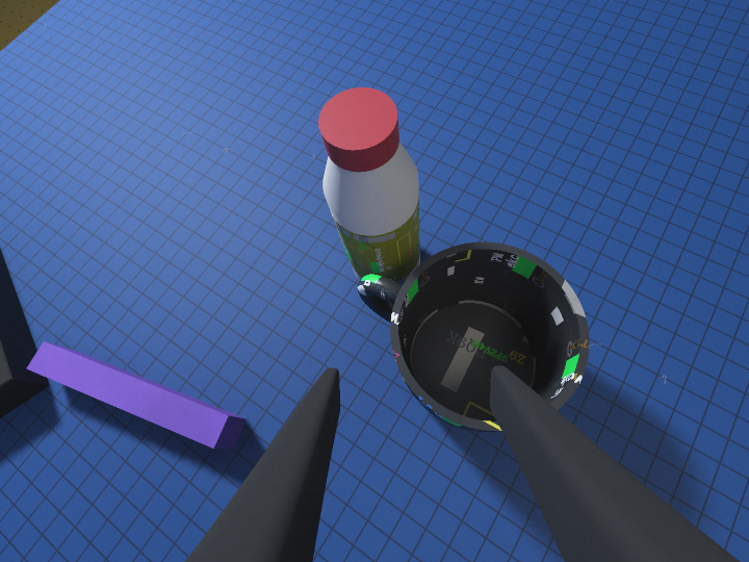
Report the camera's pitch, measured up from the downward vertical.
23°
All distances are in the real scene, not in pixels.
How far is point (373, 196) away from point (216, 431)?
6in
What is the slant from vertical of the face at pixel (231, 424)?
1°
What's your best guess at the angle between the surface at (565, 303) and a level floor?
88°
